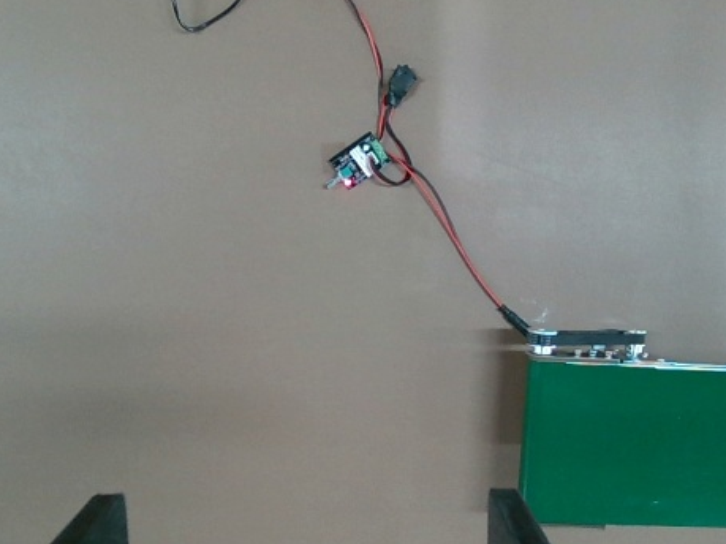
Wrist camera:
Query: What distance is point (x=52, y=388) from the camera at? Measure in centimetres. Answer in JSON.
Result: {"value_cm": 60}
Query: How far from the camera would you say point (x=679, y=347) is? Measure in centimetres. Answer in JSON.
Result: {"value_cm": 63}
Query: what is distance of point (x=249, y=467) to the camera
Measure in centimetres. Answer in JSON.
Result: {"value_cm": 61}
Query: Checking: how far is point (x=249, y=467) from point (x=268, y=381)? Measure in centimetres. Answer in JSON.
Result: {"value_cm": 9}
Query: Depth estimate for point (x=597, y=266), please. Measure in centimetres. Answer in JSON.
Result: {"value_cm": 62}
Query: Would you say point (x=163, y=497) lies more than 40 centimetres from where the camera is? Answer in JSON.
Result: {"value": true}
